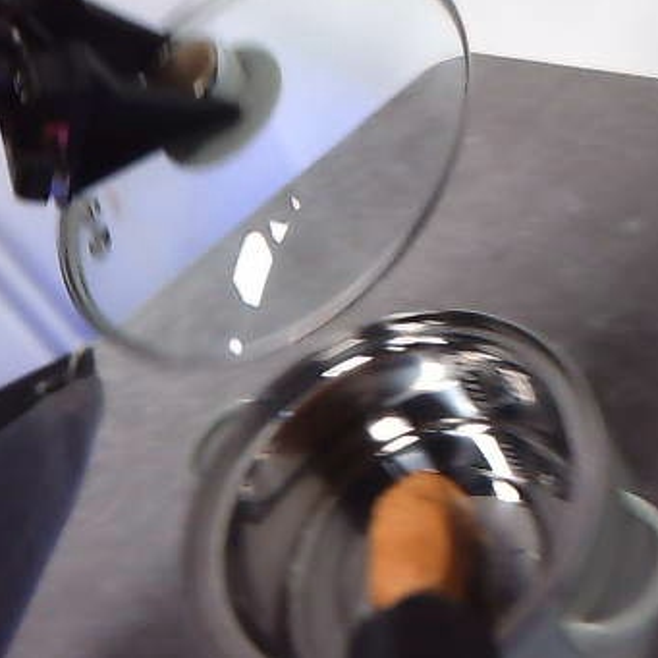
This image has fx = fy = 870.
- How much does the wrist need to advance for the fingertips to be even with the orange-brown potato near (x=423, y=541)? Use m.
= 0.264
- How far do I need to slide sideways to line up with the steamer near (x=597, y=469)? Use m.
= right: 0.090
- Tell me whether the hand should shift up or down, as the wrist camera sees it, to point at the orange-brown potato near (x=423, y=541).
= down
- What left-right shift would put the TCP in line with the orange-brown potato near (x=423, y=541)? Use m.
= right: 0.009
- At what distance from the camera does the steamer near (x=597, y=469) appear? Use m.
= 0.414
